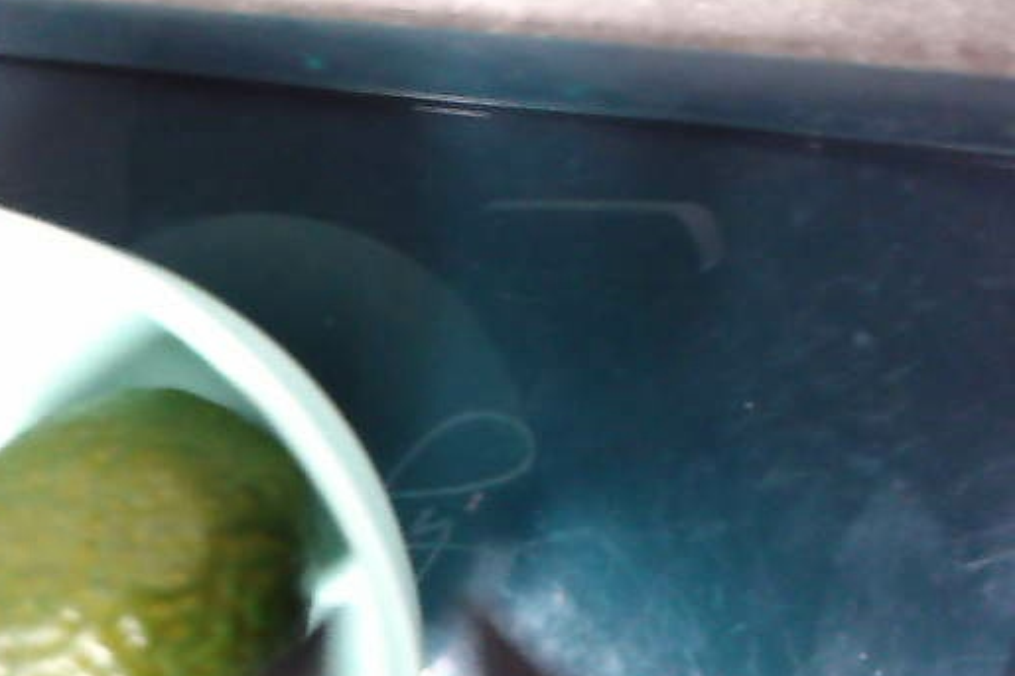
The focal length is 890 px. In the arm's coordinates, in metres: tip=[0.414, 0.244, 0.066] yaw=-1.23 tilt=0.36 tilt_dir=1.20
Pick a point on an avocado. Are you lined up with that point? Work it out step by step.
Avocado: pixel (69, 613)
Going straight down, the gripper lands at: (407, 627)
Error right in the picture ≈ -0.027 m
Error up in the picture ≈ 0.012 m
Picture right, in the arm's axes = (cos(yaw), sin(yaw)) = (cos(-1.23), sin(-1.23)) = (0.334, -0.942)
Picture up, in the arm's axes = (-sin(yaw), cos(yaw)) = (0.942, 0.334)
Move = error right × picture right + error up × picture up = -0.027 × (0.334, -0.942) + 0.012 × (0.942, 0.334) = (0.002, 0.029) m
Target = tip + move = (0.414, 0.244) + (0.002, 0.029) = (0.416, 0.273) m
Distance to move = √(0.002² + 0.029²) = 0.029 m
Lined up (within 0.02 m)? 0.029 ≥ 0.02, so no
